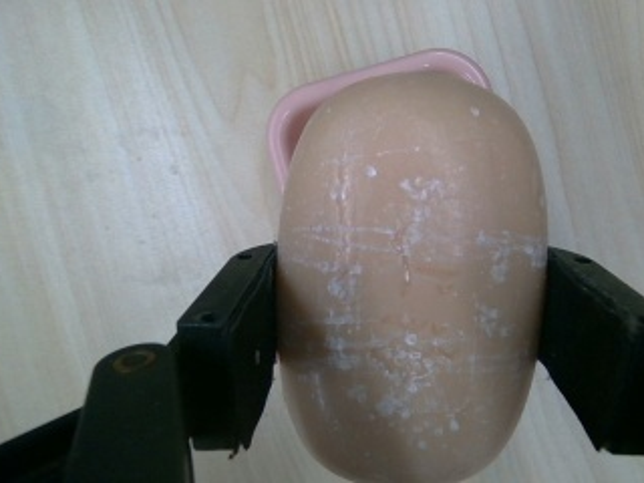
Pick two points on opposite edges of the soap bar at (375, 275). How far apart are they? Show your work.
Actual span ~ 5.0 cm
Endpoints: (278, 273), (542, 280)
Span in pixels = sqrt((542 - 278)**2 + (280 - 273)**2) = 264 px
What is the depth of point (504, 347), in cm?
7.8
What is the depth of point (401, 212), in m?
0.074
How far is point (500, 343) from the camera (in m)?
0.078
